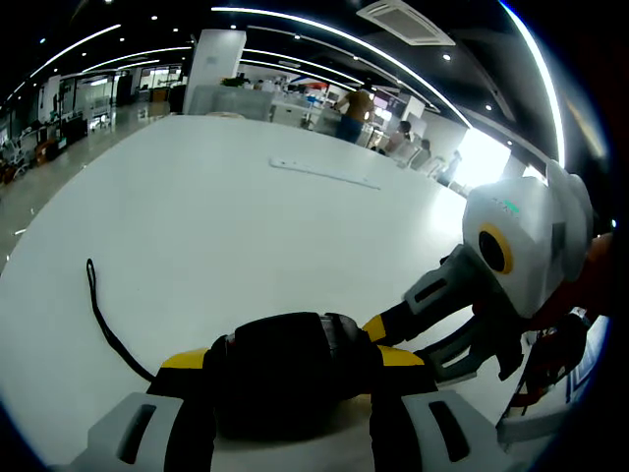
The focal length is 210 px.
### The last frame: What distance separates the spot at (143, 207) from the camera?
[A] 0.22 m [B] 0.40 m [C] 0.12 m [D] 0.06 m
[A] 0.22 m

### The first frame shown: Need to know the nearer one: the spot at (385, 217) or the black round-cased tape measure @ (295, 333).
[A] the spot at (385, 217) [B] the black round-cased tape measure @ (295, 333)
[B] the black round-cased tape measure @ (295, 333)

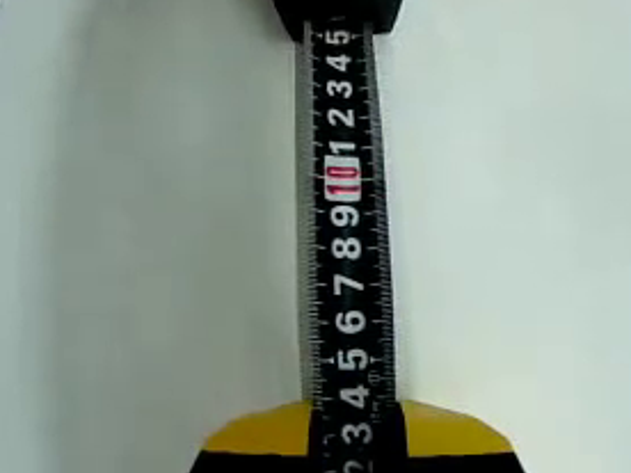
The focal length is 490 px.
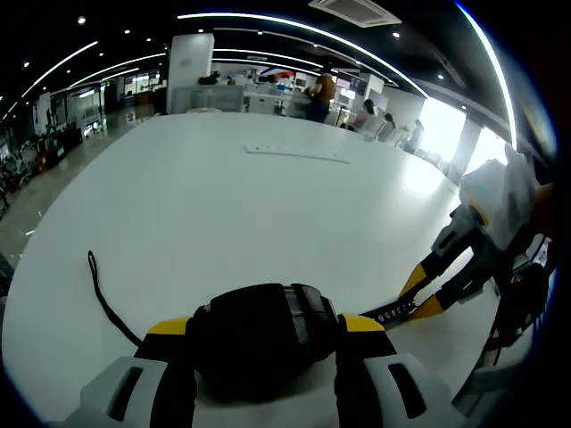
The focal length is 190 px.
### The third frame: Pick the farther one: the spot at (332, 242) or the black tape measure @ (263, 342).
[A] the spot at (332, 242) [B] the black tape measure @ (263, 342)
[A] the spot at (332, 242)

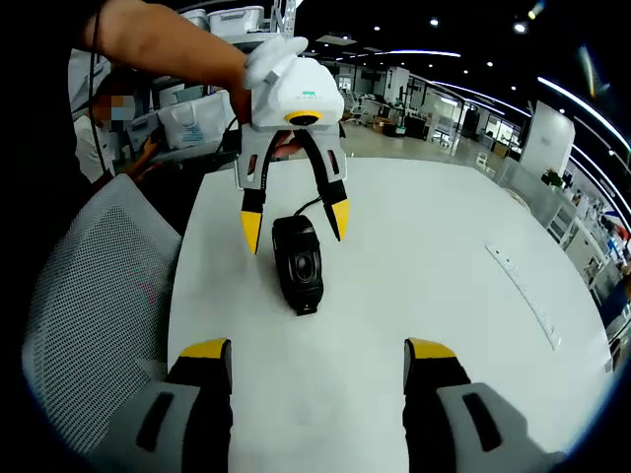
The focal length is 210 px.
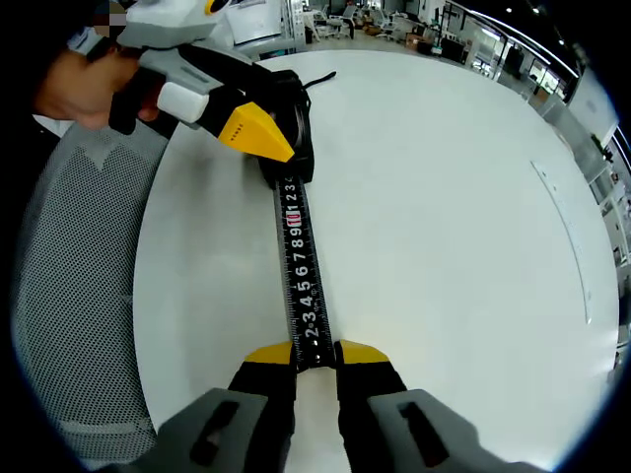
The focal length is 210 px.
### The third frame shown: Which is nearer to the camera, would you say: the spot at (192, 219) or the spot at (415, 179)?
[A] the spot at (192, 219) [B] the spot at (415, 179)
[A] the spot at (192, 219)

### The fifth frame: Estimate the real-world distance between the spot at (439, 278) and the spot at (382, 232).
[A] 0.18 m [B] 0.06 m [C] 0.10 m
[B] 0.06 m

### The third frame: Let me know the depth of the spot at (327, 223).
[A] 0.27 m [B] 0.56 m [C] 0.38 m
[A] 0.27 m

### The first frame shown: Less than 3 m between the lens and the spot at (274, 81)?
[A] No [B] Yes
[A] No

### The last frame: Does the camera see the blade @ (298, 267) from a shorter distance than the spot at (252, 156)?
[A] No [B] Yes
[B] Yes

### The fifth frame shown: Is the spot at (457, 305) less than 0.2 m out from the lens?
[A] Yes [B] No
[A] Yes

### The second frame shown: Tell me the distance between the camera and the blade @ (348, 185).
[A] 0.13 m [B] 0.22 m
[A] 0.13 m

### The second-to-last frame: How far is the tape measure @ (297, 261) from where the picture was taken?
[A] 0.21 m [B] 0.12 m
[A] 0.21 m

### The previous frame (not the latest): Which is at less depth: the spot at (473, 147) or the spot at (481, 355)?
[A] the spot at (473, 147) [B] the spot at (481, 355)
[B] the spot at (481, 355)

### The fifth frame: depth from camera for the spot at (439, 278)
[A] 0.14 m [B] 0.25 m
[A] 0.14 m

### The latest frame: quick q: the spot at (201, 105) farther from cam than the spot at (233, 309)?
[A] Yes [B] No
[B] No

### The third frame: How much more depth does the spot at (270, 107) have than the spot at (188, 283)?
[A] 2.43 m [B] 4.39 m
[A] 2.43 m

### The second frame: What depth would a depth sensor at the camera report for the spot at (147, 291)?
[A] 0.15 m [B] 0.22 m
[A] 0.15 m

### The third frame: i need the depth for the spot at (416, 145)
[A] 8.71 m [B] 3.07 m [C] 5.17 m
[B] 3.07 m

